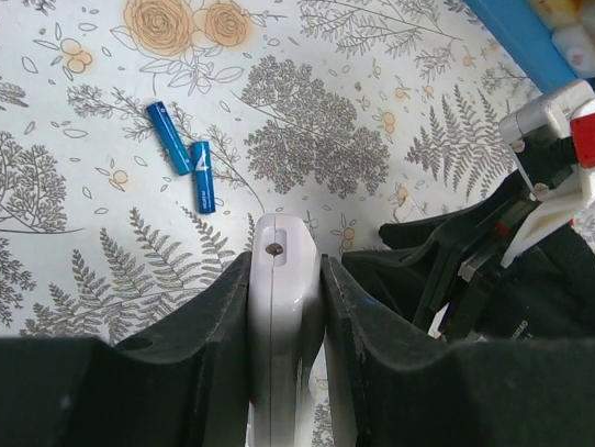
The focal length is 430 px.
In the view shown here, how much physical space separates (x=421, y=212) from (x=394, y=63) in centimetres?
12.1

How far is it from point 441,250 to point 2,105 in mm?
227

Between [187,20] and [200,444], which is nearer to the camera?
[200,444]

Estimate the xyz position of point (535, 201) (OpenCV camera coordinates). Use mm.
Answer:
(116, -11, 210)

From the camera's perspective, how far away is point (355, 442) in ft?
0.23

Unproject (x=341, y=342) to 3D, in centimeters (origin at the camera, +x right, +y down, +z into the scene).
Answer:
(0.9, 2.3, 8.4)

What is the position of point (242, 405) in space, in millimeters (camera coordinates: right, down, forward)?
(-14, 45, 107)

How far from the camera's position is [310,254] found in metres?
0.12

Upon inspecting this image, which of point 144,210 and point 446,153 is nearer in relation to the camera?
point 144,210

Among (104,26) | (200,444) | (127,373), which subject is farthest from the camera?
(104,26)

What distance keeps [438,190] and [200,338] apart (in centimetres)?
32.2

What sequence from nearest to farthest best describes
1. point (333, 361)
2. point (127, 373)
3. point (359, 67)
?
1. point (127, 373)
2. point (333, 361)
3. point (359, 67)

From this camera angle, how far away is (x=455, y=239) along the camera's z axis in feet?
0.67

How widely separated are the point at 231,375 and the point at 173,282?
17.9 centimetres

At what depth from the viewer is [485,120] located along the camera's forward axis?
0.39m

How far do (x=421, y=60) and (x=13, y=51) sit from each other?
283mm

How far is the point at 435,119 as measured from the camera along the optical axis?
0.36 m

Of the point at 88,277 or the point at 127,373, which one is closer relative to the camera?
the point at 127,373

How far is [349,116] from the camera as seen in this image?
12.40 inches

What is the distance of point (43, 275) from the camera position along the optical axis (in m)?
0.22

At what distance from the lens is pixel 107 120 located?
0.764 feet

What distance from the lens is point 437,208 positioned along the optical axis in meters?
0.37

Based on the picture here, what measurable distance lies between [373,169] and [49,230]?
0.723 ft
